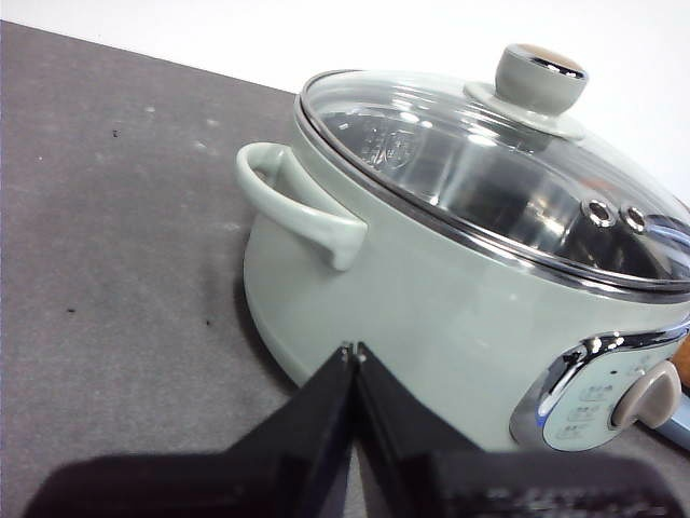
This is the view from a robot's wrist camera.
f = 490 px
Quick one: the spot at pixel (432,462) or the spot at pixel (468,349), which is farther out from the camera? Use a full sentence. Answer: Of the spot at pixel (468,349) and the spot at pixel (432,462), the camera is farther from the spot at pixel (468,349).
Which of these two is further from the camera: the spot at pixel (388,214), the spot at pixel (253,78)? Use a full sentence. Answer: Of the spot at pixel (388,214) and the spot at pixel (253,78), the camera is farther from the spot at pixel (253,78).
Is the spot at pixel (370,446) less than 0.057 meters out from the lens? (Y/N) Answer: N
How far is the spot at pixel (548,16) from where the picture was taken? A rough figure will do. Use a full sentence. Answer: The estimated depth of the spot at pixel (548,16) from the camera is 0.74 meters.
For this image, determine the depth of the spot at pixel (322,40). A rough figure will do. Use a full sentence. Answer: From where the picture was taken, the spot at pixel (322,40) is about 0.73 meters away.
